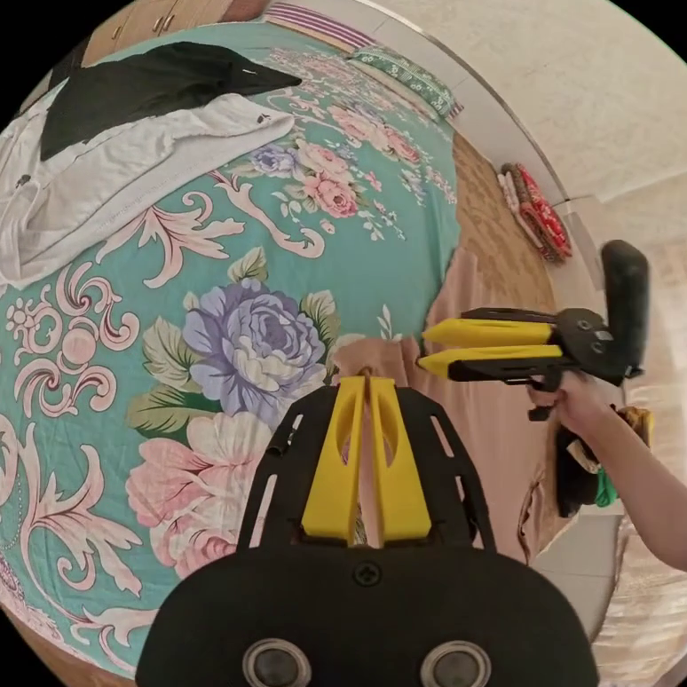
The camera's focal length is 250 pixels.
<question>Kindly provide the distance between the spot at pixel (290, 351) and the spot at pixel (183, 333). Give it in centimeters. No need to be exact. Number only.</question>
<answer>12</answer>
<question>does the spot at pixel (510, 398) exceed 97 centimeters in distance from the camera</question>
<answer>no</answer>
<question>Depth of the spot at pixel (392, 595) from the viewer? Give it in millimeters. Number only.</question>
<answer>35</answer>
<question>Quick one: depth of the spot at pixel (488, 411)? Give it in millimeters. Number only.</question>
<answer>479</answer>
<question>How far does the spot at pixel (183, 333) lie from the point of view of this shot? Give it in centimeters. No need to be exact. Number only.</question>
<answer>23</answer>
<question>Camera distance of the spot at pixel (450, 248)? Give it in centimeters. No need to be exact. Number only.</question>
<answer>59</answer>
